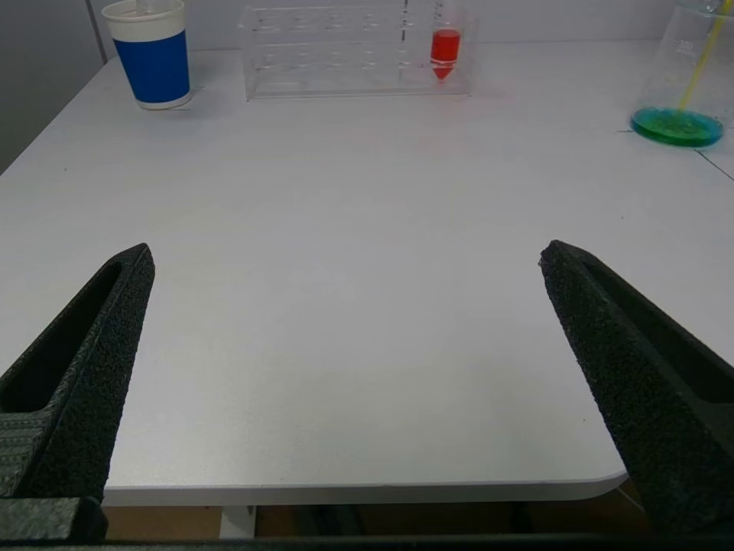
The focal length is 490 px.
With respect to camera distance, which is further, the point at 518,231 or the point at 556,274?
the point at 518,231

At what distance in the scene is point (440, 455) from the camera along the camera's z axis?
23.2 centimetres

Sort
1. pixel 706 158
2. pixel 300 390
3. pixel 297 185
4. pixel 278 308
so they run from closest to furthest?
pixel 300 390, pixel 278 308, pixel 297 185, pixel 706 158

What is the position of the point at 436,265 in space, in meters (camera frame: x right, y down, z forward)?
(0.045, -0.006, 0.330)

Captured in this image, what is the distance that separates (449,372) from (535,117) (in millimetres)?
339

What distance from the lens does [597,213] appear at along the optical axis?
14.92 inches

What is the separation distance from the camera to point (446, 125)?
0.488 metres

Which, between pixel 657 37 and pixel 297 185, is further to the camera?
pixel 657 37

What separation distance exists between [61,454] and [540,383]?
23.8cm

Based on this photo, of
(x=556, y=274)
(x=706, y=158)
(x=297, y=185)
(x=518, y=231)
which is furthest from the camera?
(x=706, y=158)

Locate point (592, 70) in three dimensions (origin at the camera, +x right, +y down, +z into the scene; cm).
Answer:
(26.2, -23.9, 60.1)

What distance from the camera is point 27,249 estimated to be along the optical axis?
32.7cm

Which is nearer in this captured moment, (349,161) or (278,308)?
(278,308)

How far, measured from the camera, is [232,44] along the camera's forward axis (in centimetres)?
66.2

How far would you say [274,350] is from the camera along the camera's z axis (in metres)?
0.272

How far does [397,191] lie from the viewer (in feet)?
1.303

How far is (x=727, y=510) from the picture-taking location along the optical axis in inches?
2.78

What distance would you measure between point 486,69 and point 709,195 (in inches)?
11.78

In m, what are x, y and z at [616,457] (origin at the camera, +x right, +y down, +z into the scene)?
(0.112, 0.082, 0.235)

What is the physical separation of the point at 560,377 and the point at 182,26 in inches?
18.41

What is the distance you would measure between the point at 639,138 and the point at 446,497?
15.50 inches

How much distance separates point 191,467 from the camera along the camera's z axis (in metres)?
0.220

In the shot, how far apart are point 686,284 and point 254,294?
26.7 cm
